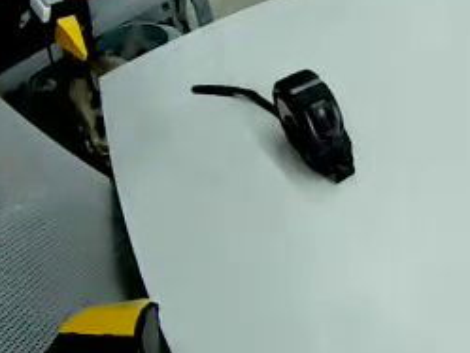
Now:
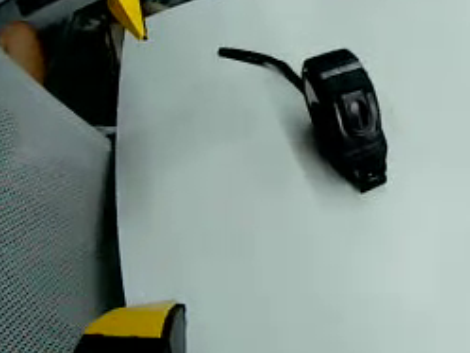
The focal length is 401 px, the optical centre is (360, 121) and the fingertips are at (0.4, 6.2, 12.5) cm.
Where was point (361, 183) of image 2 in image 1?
[335, 175]
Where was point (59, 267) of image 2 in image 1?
[87, 289]
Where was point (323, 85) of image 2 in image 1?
[294, 100]
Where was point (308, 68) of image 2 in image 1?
[279, 89]
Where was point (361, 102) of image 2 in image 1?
[326, 108]
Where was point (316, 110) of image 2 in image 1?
[289, 123]
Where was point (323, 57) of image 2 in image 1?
[290, 78]
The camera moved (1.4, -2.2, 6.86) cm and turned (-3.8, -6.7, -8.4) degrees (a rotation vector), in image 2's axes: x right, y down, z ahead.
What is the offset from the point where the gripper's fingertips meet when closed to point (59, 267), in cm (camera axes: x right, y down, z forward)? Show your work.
Same point in image 1: (87, 289)
Lens distortion: too large to triangulate
Depth ≈ 23.4 cm
Right of the camera ≈ -23.6 cm
Down from the camera ≈ 11.4 cm
From the fingertips = (right, down, depth) − fingertips = (-23.6, 11.4, 23.4) − (0.4, 6.2, 12.5) = (-24.0, 5.2, 10.9) cm
If I closed now, would that point be between the fingertips? no
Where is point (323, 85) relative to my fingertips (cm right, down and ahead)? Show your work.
Same point in image 1: (294, 100)
Lens distortion: too large to triangulate
Depth ≈ 29.5 cm
Right of the camera = (x − centre x) × depth ÷ focal length = (323 − 360) × 29.5 ÷ 401 = -2.7 cm
Down from the camera = (y − centre y) × depth ÷ focal length = (85 − 121) × 29.5 ÷ 401 = -2.6 cm
From the fingertips = (right, down, depth) − fingertips = (-2.7, -2.6, 29.5) − (0.4, 6.2, 12.5) = (-3.1, -8.8, 17.0) cm
If I closed now, would that point be between the fingertips? no
